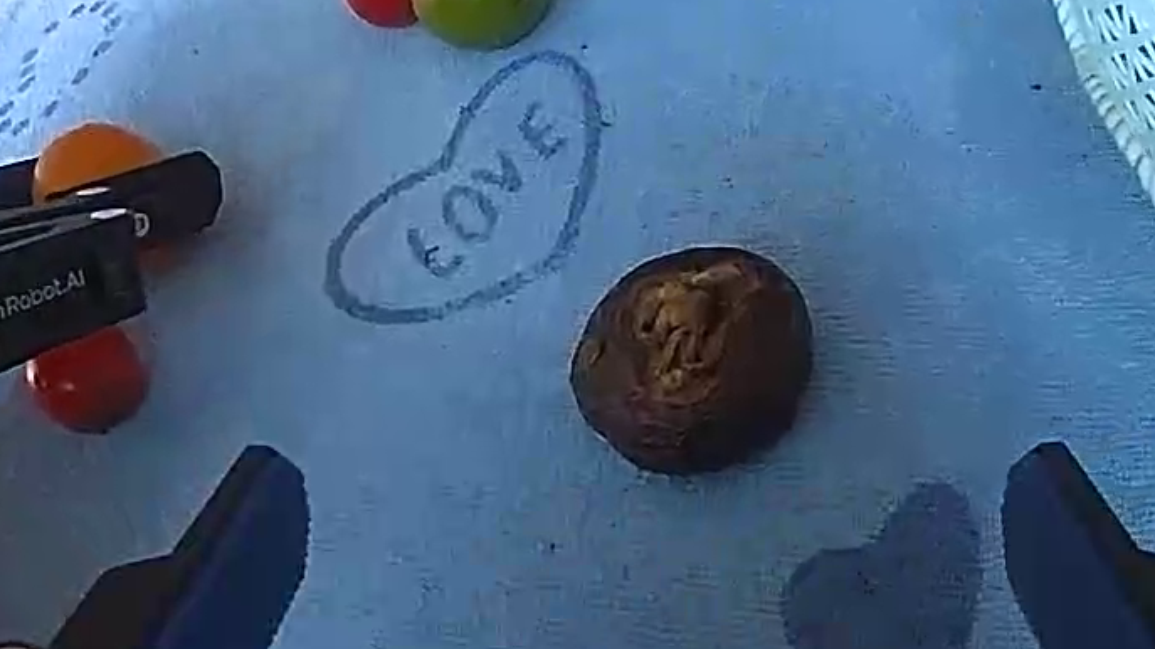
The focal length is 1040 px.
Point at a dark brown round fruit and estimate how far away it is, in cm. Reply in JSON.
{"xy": [690, 364], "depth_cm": 16.2}
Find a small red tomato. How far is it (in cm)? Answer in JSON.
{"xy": [91, 379], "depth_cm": 19.6}
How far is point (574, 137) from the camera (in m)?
0.235
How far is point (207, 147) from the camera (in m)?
0.263
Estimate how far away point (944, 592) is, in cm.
14.7
